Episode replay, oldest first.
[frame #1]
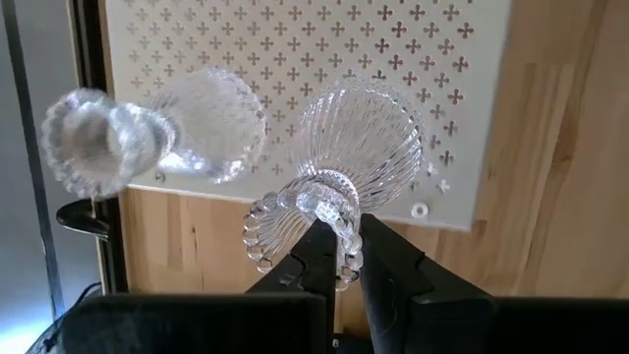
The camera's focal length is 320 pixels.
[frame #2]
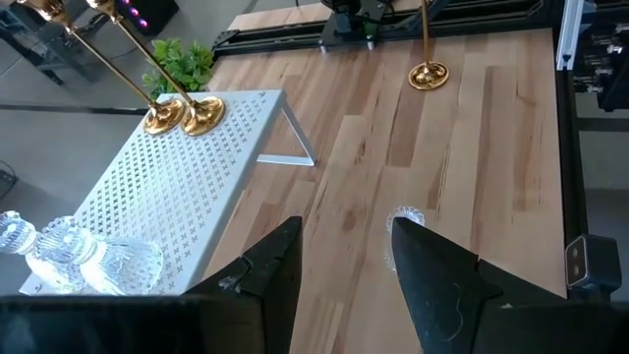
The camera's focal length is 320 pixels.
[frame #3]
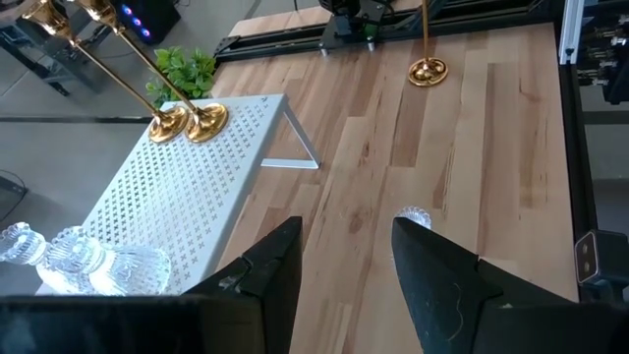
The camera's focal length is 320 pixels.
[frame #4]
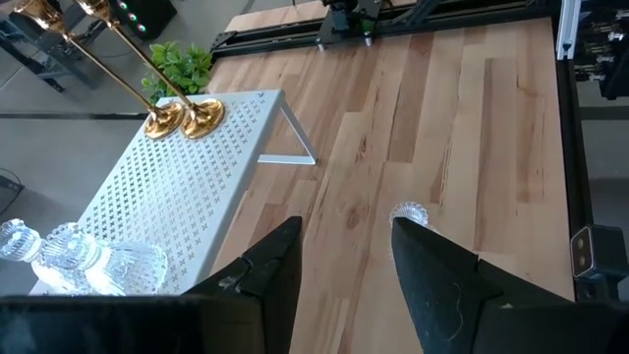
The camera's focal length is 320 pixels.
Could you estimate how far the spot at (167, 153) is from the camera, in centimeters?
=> The depth is 42.7 cm.
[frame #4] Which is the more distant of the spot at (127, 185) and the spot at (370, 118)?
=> My answer is the spot at (370, 118).
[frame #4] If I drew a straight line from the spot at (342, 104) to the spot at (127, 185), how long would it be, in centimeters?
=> Best guess: 37.1 cm.
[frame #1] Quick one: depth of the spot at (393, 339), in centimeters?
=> 7.3 cm from the camera.
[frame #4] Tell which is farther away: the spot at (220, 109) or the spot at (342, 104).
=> The spot at (342, 104) is more distant.
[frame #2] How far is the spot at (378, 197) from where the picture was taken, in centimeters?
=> I'd estimate 46.2 cm.
